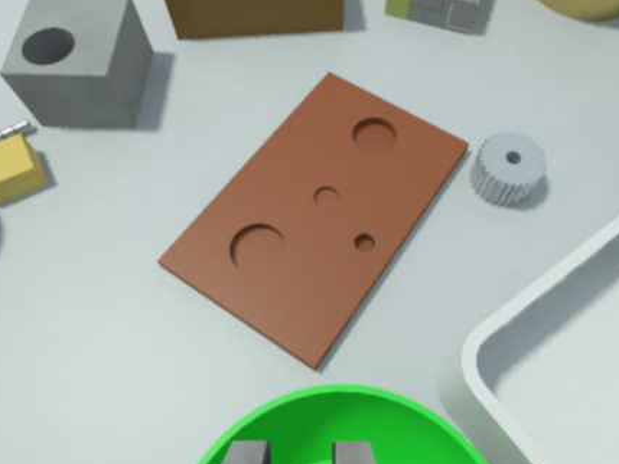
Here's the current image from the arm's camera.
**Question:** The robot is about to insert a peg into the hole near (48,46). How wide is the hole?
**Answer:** Roughly 1.2 inches.

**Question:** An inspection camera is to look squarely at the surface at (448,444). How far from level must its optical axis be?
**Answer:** Roughly 10°.

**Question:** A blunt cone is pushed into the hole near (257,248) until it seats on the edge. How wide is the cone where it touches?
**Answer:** Roughly 1.2 inches.

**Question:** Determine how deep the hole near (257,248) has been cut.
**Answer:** Roughly 0.2 inches.

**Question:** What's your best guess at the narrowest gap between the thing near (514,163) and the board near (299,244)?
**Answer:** Roughly 0.3 inches.

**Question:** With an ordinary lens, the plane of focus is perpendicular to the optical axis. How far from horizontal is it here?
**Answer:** Roughly 28°.

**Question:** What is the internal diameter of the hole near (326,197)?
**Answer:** Roughly 0.6 inches.

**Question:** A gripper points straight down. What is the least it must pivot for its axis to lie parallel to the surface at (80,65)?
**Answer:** Roughly 90°.

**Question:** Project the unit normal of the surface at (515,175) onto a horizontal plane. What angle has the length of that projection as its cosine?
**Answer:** Roughly 90°.

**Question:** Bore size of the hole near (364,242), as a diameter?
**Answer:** Roughly 0.5 inches.

